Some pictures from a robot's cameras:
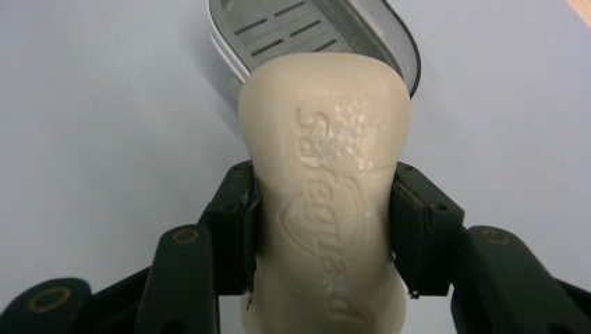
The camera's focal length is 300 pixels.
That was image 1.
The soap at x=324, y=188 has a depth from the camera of 8.0 cm.
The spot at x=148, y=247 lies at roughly 19.6 cm from the camera.
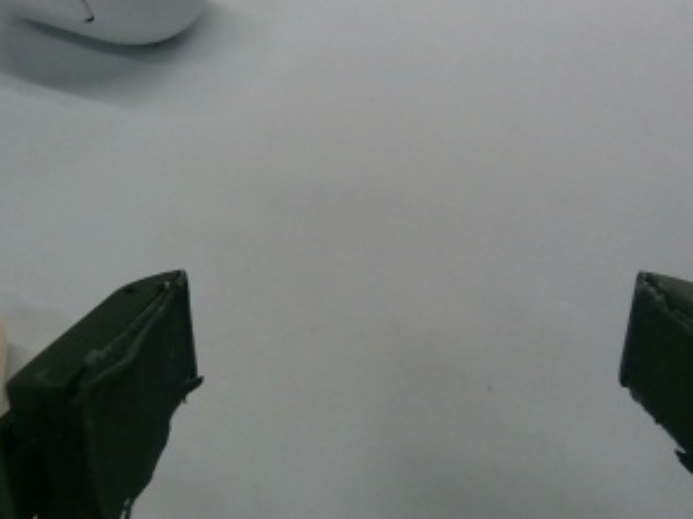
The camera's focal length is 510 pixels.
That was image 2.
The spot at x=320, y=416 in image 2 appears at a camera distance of 15.3 cm.
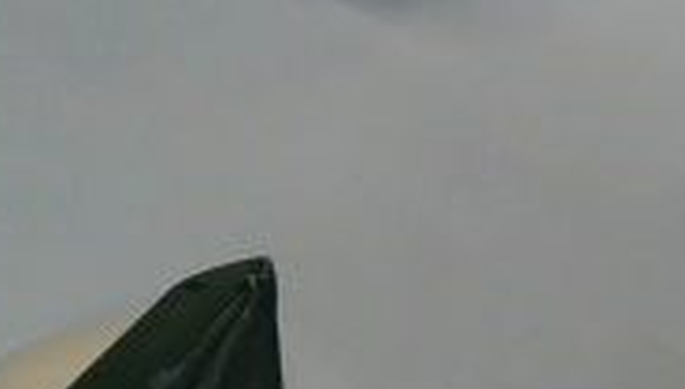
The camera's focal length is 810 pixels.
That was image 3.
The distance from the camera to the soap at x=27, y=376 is 20.2 cm.
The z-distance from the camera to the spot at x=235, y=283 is 9.1 cm.
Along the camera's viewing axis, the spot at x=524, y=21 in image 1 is 23.8 cm out.
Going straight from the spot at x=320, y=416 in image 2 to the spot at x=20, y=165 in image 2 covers 16.4 cm.
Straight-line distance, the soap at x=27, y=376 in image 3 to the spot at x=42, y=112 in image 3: 7.9 cm.
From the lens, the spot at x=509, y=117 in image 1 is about 22.5 cm away.
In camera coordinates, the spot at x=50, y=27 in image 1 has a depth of 20.7 cm.
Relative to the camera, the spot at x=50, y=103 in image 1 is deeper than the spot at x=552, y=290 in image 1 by 15.0 cm.
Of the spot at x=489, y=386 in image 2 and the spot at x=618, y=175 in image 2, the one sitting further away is the spot at x=618, y=175 in image 2.
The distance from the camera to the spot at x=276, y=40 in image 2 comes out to 26.2 cm.
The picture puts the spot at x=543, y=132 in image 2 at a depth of 22.3 cm.
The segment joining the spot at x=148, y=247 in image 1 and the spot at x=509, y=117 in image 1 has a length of 27.3 cm.
